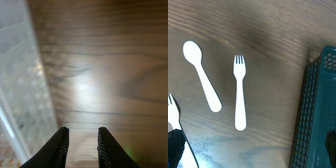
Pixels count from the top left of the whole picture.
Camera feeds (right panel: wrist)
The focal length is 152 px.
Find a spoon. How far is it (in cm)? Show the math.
Pixel: (201, 77)
Endpoints: (186, 41), (220, 108)
Apparent size = sqrt((220 - 186)^2 + (108 - 41)^2) = 75 px
True size ≈ 15.9 cm
Depth = focal length * true size / apparent size = 152 * 15.9 / 75 = 32.2 cm
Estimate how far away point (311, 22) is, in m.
0.39
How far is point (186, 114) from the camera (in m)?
0.29
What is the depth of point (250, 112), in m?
0.32
